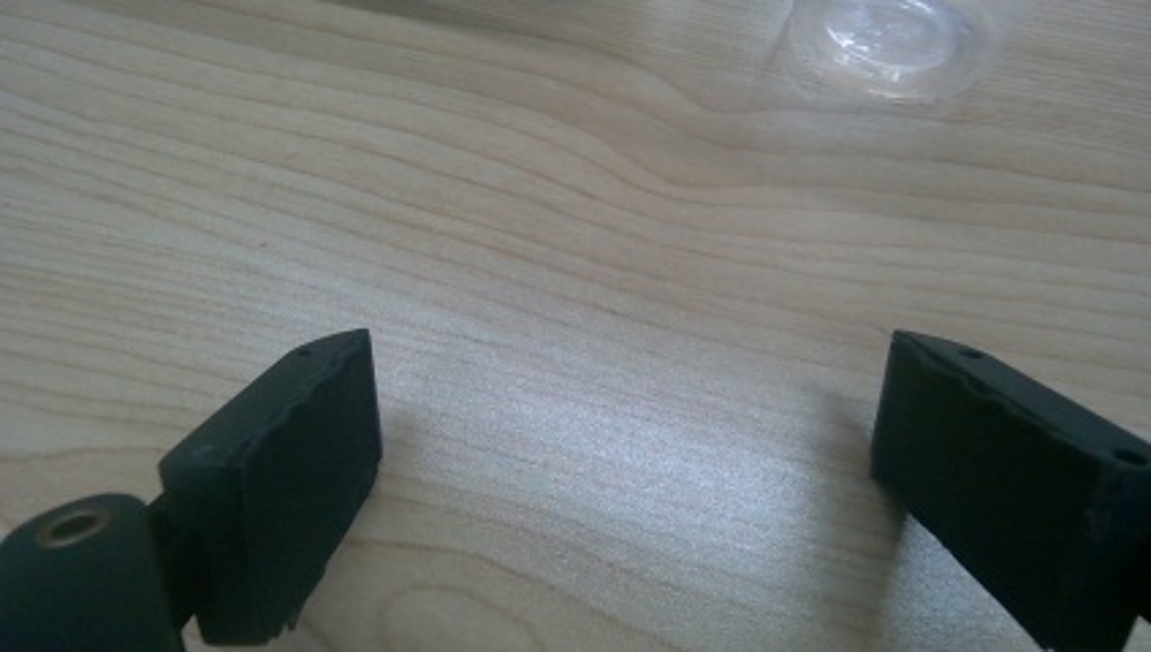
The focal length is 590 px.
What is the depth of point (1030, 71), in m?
0.14
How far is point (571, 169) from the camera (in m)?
0.13
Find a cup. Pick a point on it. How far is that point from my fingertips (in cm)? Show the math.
Where the fingertips would meet: at (620, 370), depth ~ 11.2 cm
Cup: at (905, 50), depth ~ 14.8 cm
Forward = object depth - fingertip depth = 14.8 - 11.2 = 3.6 cm
Right of the fingertips ~ 7.5 cm
Down from the fingertips ~ -7.8 cm
Straight-line distance = sqrt(forward**2 + right**2 + down**2) = sqrt(3.6**2 + 7.5**2 + (-7.8)**2) = 11.4 cm
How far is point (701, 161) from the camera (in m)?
0.13
